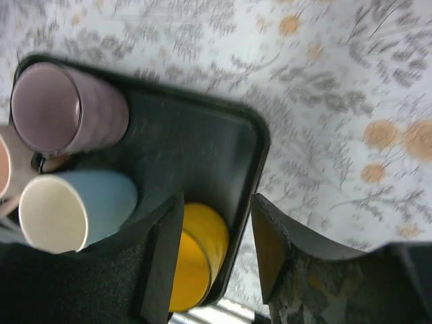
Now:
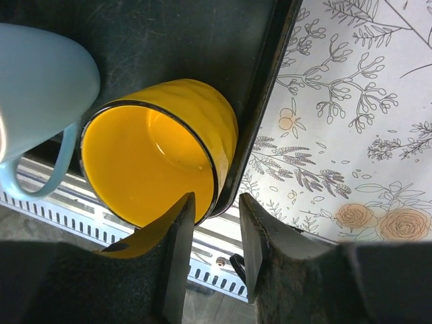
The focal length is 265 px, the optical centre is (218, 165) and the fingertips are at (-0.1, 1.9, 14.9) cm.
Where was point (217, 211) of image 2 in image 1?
[211, 300]
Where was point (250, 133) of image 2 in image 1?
[236, 241]
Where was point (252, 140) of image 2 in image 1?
[237, 245]
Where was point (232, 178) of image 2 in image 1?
[223, 275]
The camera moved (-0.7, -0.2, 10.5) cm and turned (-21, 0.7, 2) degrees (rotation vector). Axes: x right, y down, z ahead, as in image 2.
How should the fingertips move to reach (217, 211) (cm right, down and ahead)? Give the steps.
In image 1: (211, 300)
Lens distortion: small, but the shift is too small to rely on once the turn is undone
Estimated depth ~ 23.2 cm
Right of the camera = (x - centre x) * depth / focal length = (217 - 218) * 23.2 / 265 = -0.1 cm
Down from the camera = (y - centre y) * depth / focal length = (211 - 165) * 23.2 / 265 = 4.0 cm
From the fingertips = (right, down, depth) - fingertips = (-0.1, 4.0, 23.2) - (-0.1, 1.9, 14.9) = (0.0, 2.1, 8.3) cm
Between the fingers? no
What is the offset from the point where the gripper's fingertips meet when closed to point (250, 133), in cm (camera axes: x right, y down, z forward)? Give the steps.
In image 1: (236, 241)
Lens distortion: small
Without the rotation = (236, 241) rotated by (21, -0.7, -2) degrees = (233, 141)
Disparity in x = 233 - 250 = -17 px
Pixels from centre = 233 - 218 = 15 px
Depth = (focal length * move right - pixels from centre * move ahead) / disparity = (265 * (-0.7) - 15 * 10.5) / (-17) = (-185.5 - 157.5) / (-17) = -343 / (-17) = 20.2 cm
Right of the camera = (x - centre x) * depth / focal length = (250 - 218) * 20.2 / 265 = 2.4 cm
Down from the camera = (y - centre y) * depth / focal length = (133 - 165) * 20.2 / 265 = -2.4 cm
From the fingertips = (right, down, depth) - fingertips = (2.4, -2.4, 20.2) - (-0.1, 1.9, 14.9) = (2.5, -4.3, 5.3) cm
Between the fingers? no
